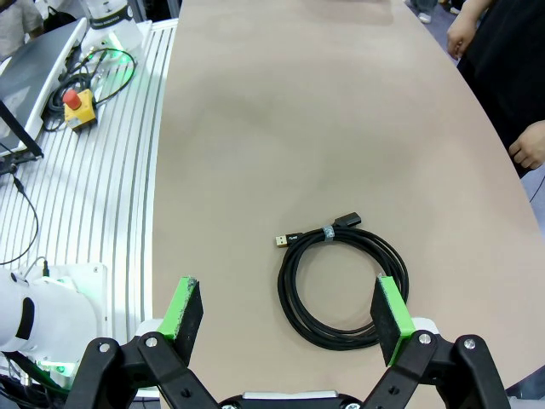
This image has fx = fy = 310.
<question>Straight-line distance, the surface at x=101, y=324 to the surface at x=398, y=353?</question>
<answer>52.2 cm</answer>
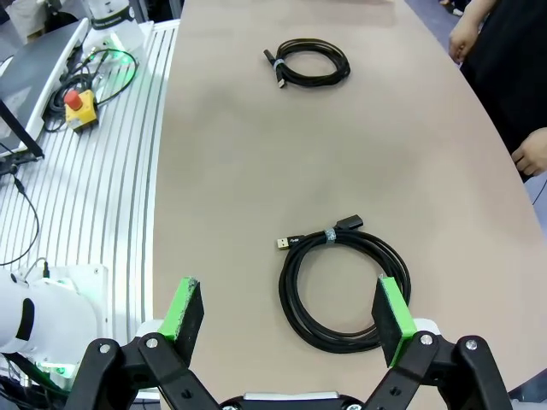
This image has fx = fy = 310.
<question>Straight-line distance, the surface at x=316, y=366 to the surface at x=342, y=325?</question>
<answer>5.6 cm</answer>
